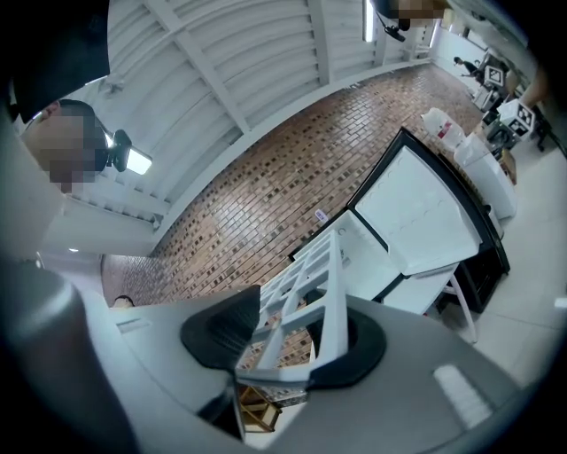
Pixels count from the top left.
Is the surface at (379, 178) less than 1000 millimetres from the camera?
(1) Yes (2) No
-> 1
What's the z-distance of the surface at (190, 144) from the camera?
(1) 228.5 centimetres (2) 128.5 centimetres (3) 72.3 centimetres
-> 2
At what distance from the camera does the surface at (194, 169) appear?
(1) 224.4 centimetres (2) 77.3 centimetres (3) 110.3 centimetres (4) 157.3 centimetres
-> 4
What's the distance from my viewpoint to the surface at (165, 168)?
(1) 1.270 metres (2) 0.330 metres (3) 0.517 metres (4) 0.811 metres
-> 1
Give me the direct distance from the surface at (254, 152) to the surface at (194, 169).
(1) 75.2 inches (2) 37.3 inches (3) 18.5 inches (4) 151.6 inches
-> 2
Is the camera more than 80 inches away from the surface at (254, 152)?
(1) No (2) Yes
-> 1
